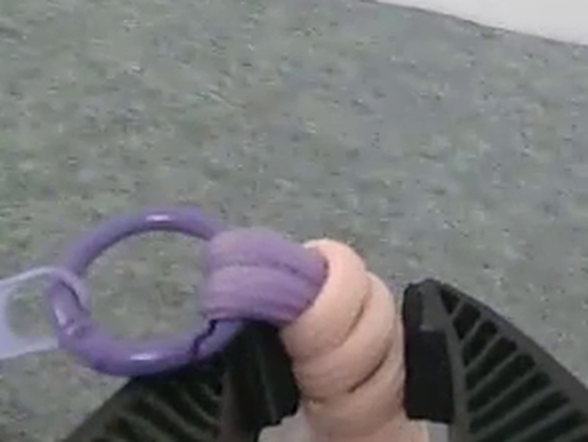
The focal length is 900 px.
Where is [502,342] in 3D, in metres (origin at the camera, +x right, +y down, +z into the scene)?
(0.026, 0.015, 0.111)

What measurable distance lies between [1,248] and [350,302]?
264 mm

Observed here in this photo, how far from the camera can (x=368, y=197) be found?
43.4cm

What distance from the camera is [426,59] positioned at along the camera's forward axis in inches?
21.38

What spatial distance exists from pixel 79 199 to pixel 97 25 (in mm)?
123

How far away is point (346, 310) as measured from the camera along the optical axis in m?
0.110

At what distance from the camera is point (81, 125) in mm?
407

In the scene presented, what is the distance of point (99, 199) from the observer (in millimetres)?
380

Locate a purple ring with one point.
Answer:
(127, 292)

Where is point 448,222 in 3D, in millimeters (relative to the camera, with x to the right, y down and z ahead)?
(75, 1, 441)

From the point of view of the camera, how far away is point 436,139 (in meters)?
0.485

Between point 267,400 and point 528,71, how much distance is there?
1.658 feet

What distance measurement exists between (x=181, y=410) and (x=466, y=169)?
15.38 inches

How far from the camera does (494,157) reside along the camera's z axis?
493 mm

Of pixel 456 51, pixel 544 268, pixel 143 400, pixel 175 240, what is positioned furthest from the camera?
pixel 456 51

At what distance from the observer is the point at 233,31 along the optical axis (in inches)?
19.49

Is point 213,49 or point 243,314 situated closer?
point 243,314

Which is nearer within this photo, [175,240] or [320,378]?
[320,378]
